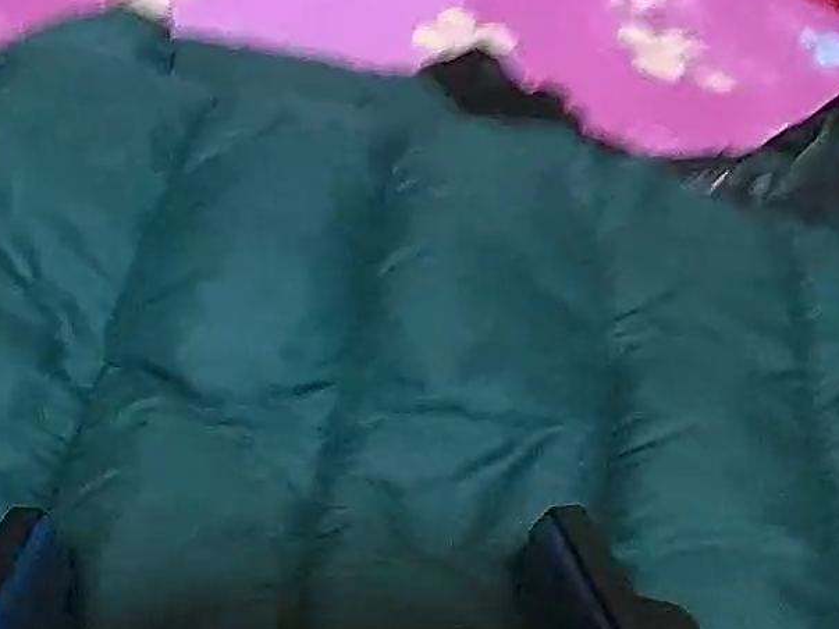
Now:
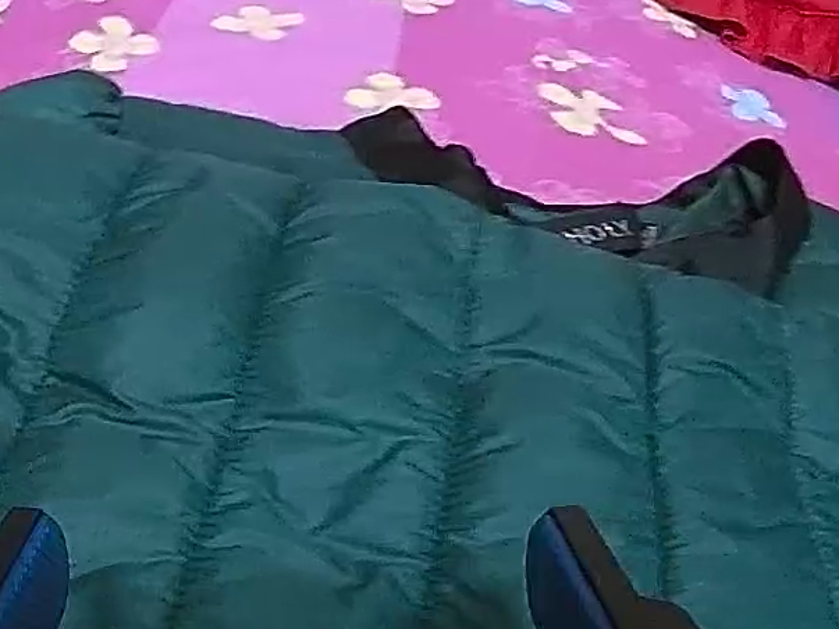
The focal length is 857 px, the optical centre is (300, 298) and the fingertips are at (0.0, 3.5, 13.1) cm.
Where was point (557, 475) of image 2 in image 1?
[721, 470]
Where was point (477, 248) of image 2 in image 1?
[604, 197]
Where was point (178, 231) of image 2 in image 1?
[258, 183]
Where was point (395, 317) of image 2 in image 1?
[524, 283]
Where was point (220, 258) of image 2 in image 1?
[310, 214]
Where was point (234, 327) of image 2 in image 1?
[333, 300]
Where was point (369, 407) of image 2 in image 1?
[503, 394]
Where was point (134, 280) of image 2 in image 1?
[208, 244]
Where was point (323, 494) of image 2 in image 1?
[457, 507]
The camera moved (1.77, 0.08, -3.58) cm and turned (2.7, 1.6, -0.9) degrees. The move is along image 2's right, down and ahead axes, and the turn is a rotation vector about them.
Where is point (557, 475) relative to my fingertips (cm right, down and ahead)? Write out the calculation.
Same point in image 1: (721, 470)
Lens distortion: too large to triangulate
Estimated depth ≈ 17.7 cm
Right of the camera ≈ 5.6 cm
Down from the camera ≈ 3.8 cm
From the fingertips = (right, down, depth) − fingertips = (5.6, 3.8, 17.7) − (0.0, 3.5, 13.1) = (5.6, 0.3, 4.6) cm
Would closing now pinch that exact spot? no
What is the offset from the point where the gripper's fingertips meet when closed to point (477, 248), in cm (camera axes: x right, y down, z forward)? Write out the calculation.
Same point in image 1: (604, 197)
Lens distortion: too large to triangulate
Estimated depth ≈ 22.7 cm
Right of the camera = (x − centre x) × depth ÷ focal length = (477 − 300) × 22.7 ÷ 857 = 4.7 cm
Down from the camera = (y − centre y) × depth ÷ focal length = (248 − 298) × 22.7 ÷ 857 = -1.3 cm
From the fingertips = (right, down, depth) − fingertips = (4.7, -1.3, 22.7) − (0.0, 3.5, 13.1) = (4.7, -4.8, 9.6) cm
Would closing now pinch that exact spot? no
